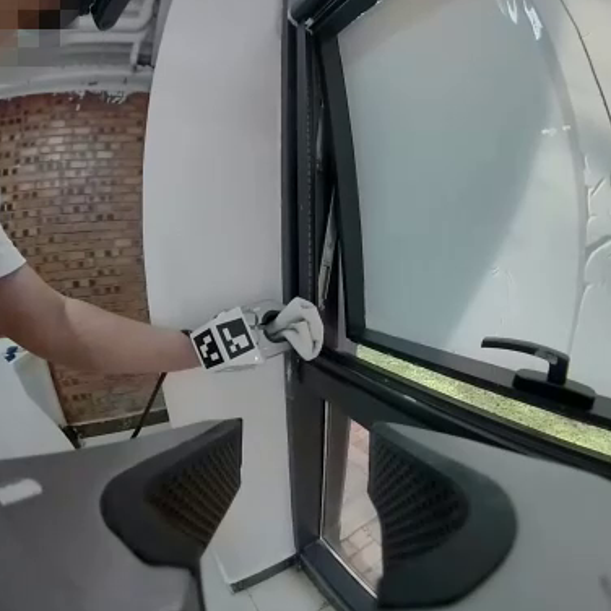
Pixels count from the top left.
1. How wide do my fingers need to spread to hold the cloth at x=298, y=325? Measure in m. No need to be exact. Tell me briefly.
The cloth at x=298, y=325 measures 0.09 meters across.
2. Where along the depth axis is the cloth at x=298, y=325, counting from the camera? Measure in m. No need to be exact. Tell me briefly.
Looking through the camera, the cloth at x=298, y=325 is about 0.40 meters away.
